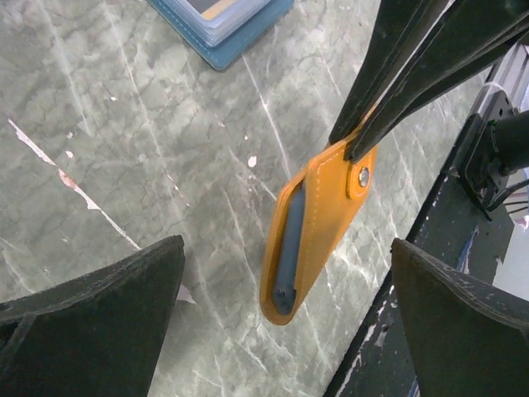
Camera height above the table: 0.185 m.
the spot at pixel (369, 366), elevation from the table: 0.000 m.
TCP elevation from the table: 0.063 m.
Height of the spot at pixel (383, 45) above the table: 0.123 m.
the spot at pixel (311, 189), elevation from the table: 0.091 m.
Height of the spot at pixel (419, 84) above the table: 0.127 m.
